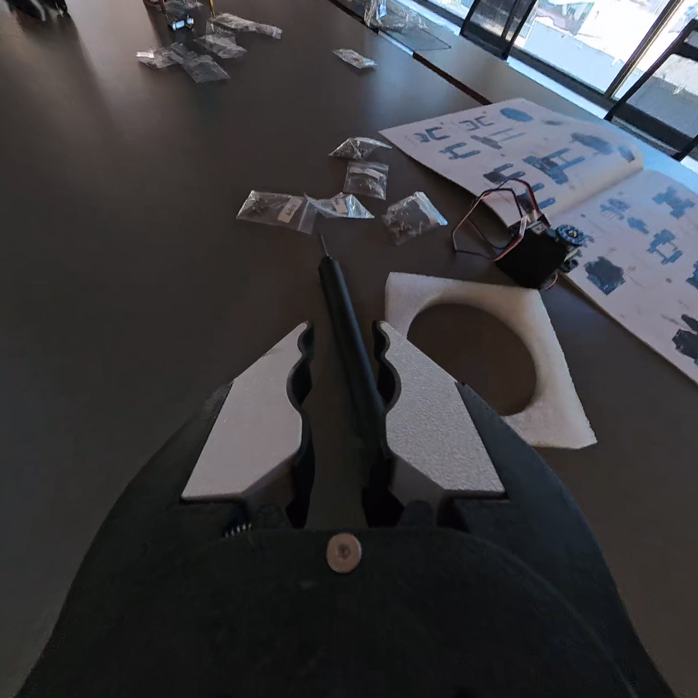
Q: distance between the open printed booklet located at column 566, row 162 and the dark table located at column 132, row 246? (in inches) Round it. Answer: 17 inches
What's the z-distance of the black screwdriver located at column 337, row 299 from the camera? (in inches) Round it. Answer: 8 inches
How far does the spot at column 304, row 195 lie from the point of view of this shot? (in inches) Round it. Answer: 10 inches
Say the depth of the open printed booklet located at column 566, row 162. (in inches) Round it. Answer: 13 inches
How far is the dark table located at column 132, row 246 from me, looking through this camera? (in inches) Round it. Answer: 8 inches
